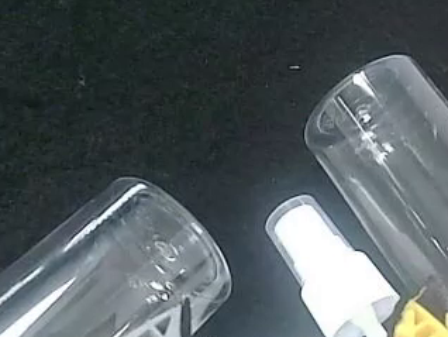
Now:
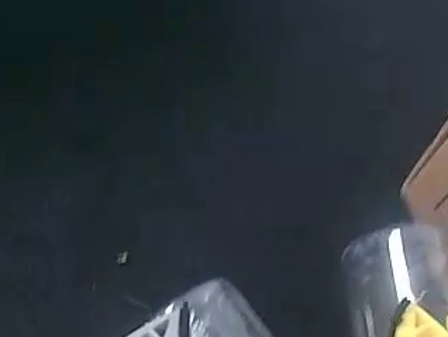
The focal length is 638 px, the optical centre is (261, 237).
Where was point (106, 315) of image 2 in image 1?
[274, 114]
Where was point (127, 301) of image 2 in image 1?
[294, 106]
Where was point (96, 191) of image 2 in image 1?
[267, 12]
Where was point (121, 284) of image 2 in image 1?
[289, 91]
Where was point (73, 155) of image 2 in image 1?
out of view
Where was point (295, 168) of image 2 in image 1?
out of view
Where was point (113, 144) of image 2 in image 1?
out of view
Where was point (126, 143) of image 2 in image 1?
out of view
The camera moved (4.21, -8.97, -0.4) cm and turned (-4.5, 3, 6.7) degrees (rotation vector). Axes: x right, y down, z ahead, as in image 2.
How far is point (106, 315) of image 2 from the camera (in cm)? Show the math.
Same point in image 1: (274, 114)
Lens distortion: small
With the camera's turn undone = (274, 114) rotated by (4.5, -3, -6.7) degrees = (223, 62)
Shift in y = 62 - 315 = -253 px
Pixels from centre = 62 - 237 = -175 px
Depth = (focal length · move down - pixels from centre · move ahead) / shift = (638 · (-8.97) - (-175) · (-0.4)) / (-253) = (-5722.86 - 70) / (-253) = -5792.86 / (-253) = 22.9 cm
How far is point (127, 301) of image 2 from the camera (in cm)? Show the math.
Same point in image 1: (294, 106)
Lens distortion: small
With the camera's turn undone = (294, 106) rotated by (4.5, -3, -6.7) degrees = (242, 52)
Shift in y = 52 - 301 = -249 px
Pixels from centre = 52 - 237 = -185 px
Depth = (focal length · move down - pixels from centre · move ahead) / shift = (638 · (-8.97) - (-185) · (-0.4)) / (-249) = (-5722.86 - 74) / (-249) = -5796.86 / (-249) = 23.3 cm
